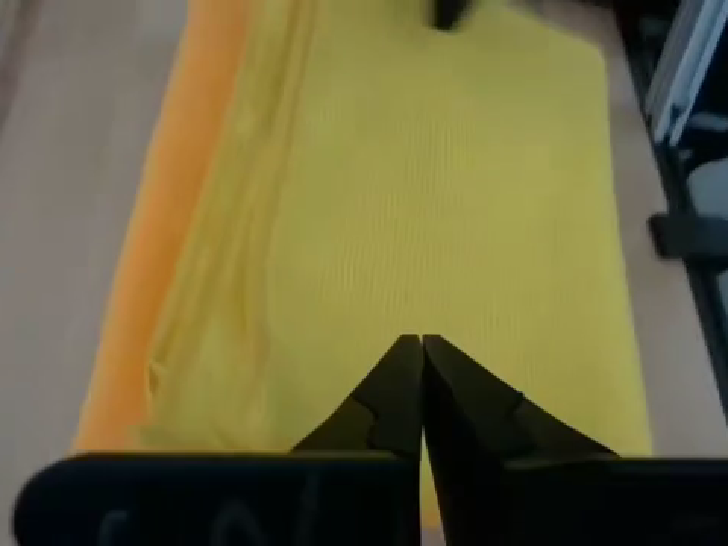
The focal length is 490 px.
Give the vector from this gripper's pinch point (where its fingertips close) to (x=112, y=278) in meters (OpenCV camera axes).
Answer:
(-0.103, -0.018, 0.068)

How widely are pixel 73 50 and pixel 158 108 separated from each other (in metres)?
0.043

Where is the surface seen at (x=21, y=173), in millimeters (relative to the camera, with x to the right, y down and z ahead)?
(-125, -36, 183)

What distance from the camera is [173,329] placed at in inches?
6.64

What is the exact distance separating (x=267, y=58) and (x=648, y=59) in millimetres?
233

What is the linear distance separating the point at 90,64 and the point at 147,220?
0.259ft

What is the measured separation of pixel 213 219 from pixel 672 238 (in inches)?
8.96

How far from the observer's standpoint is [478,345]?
7.57 inches

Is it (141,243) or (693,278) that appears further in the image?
(693,278)

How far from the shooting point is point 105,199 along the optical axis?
187 mm

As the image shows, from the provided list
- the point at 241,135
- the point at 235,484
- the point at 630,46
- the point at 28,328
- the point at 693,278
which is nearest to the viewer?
the point at 235,484

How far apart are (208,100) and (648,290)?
223 millimetres

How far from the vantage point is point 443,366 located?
0.281 feet

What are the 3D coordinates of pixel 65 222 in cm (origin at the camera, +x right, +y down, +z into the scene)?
(-10.7, -1.8, 18.1)

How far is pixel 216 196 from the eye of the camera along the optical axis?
0.621ft

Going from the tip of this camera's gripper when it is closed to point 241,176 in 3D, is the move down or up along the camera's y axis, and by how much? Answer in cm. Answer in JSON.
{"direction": "up", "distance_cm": 5.8}

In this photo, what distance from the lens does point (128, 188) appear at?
19.0cm

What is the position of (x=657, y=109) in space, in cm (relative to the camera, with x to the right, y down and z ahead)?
(17.1, -9.5, 27.8)

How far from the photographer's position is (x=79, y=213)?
7.21 inches

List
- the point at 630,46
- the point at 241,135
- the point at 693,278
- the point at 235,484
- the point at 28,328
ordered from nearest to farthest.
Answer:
the point at 235,484
the point at 28,328
the point at 241,135
the point at 693,278
the point at 630,46

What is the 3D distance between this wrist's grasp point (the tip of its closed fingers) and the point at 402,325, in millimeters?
78

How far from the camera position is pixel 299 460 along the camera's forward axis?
0.035 m

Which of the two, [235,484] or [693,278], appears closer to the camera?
[235,484]

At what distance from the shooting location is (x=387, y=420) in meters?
0.066

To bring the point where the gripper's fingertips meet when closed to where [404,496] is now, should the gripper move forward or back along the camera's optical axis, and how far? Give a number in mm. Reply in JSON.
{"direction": "back", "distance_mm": 73}

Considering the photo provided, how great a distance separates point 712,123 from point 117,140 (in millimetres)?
337
